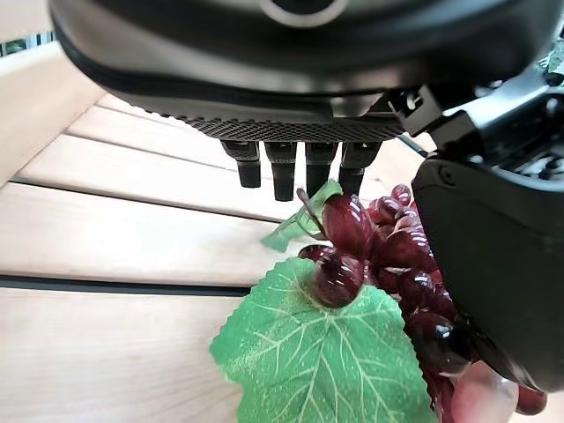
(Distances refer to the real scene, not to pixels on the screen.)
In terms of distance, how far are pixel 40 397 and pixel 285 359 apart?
0.273 ft

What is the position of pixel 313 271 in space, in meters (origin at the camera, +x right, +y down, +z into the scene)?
(0.006, 0.018, 0.095)

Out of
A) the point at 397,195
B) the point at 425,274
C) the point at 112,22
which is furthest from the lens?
the point at 397,195

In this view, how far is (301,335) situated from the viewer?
86mm

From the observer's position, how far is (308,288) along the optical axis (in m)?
0.09

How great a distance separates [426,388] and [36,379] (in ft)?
0.42

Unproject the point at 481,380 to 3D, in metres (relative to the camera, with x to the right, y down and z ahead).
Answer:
(0.059, 0.051, 0.086)

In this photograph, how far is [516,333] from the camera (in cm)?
6.3

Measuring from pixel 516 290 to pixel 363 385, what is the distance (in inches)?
1.83

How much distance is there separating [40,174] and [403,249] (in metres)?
0.22

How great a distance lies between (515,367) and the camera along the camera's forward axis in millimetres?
69

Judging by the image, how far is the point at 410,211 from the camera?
0.16 meters

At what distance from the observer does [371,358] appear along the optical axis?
8.0cm

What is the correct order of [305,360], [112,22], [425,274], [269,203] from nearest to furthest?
[112,22] < [305,360] < [425,274] < [269,203]

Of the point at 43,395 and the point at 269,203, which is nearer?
the point at 43,395

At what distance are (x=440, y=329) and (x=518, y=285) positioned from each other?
3.9 centimetres

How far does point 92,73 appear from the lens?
0.177ft

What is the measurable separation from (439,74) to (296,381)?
85mm

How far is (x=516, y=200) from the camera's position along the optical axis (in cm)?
4.9

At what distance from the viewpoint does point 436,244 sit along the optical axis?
72 millimetres

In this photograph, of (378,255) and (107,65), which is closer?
(107,65)

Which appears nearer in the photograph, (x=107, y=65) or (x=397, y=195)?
(x=107, y=65)

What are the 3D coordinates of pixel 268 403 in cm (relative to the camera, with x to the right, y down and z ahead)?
(-0.9, 5.5, 8.2)
